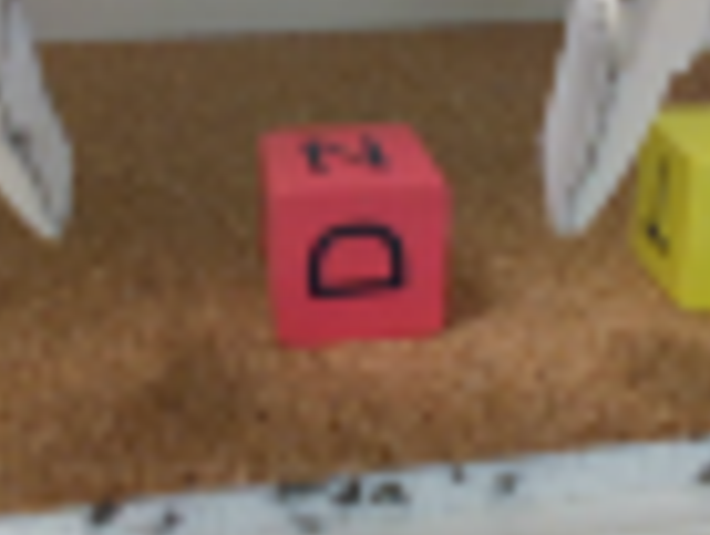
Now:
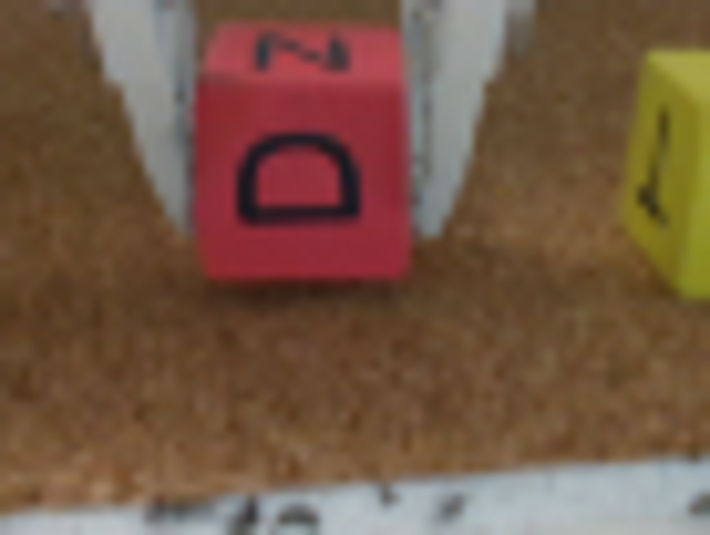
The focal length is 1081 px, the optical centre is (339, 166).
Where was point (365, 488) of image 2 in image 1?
[440, 468]
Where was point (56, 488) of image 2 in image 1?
[208, 472]
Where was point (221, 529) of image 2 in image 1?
[332, 503]
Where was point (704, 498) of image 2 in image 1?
[707, 470]
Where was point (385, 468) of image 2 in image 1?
[457, 451]
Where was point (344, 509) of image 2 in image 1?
[425, 485]
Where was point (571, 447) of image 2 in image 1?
[599, 431]
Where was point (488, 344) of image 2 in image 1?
[528, 355]
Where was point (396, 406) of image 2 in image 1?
[459, 405]
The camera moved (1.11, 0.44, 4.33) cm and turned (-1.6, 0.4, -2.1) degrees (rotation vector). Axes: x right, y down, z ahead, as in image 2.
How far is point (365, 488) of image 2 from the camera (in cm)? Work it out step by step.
Match in image 1: (440, 468)
Lens distortion: small
With the camera's turn undone = (440, 468) rotated by (1.6, -0.4, 2.1) degrees = (421, 439)
Parallax in x = 421 - 365 = 56 px
Pixels from centre = 421 - 339 = 82 px
Depth = (focal length * move right - pixels from centre * move ahead) / parallax = (1081 * 1.11 - 82 * 4.33) / 56 = (1199.91 - 355.06) / 56 = 844.85 / 56 = 15.1 cm
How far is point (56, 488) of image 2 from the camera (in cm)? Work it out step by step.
Match in image 1: (208, 472)
Lens distortion: small
With the camera's turn undone = (208, 472) rotated by (1.6, -0.4, 2.1) degrees = (191, 435)
Parallax in x = 191 - 56 = 135 px
Pixels from centre = 191 - 339 = -148 px
Depth = (focal length * move right - pixels from centre * move ahead) / parallax = (1081 * 1.11 - (-148) * 4.33) / 135 = (1199.91 - (-640.84)) / 135 = 1840.75 / 135 = 13.6 cm
